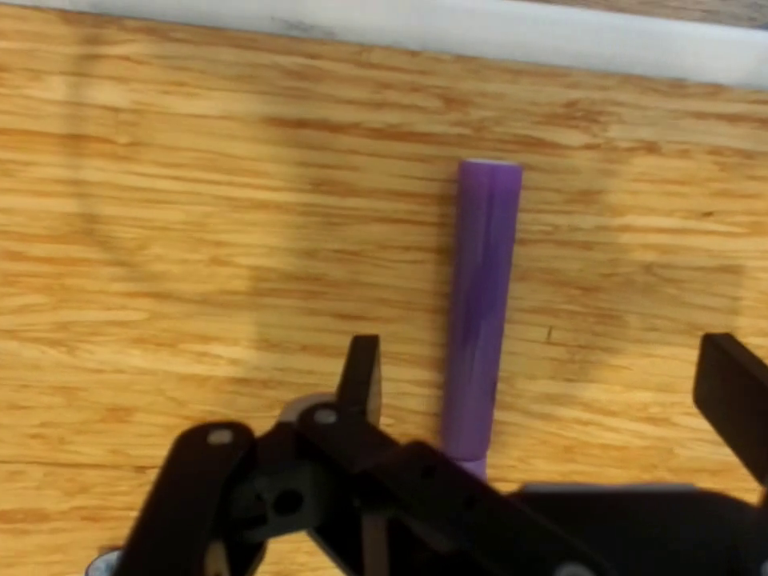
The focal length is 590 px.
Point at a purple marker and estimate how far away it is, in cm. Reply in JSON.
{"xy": [490, 178], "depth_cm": 16.2}
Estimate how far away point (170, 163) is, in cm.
16.7
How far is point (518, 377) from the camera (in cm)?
19.5
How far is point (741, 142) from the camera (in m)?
0.180
